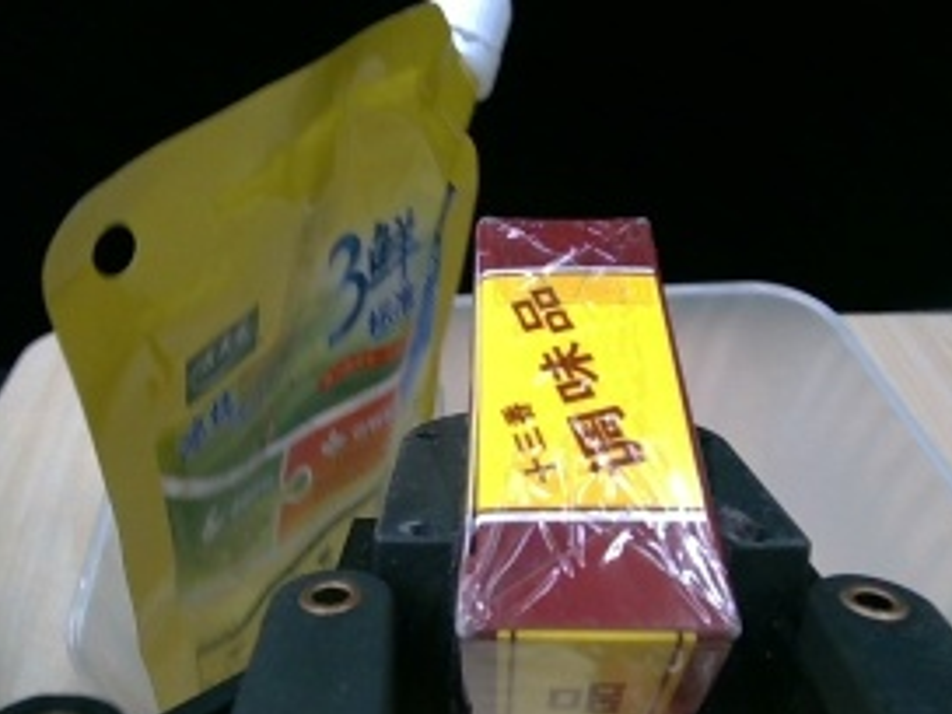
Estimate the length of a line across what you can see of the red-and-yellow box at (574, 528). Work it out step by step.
Real size ≈ 2.2 cm
Edges: (470, 528), (712, 528)
Apparent size = 712 - 470 = 242 px
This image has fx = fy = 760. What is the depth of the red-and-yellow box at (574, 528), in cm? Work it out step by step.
Distance = focal length · real size / apparent size = 760 · 2.2 / 242 = 6.9 cm
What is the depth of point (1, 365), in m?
1.071
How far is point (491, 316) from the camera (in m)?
0.088
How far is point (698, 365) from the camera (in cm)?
30.2
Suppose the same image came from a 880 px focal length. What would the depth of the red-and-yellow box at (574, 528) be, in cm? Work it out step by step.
Distance = focal length · real size / apparent size = 880 · 2.2 / 242 = 8.0 cm
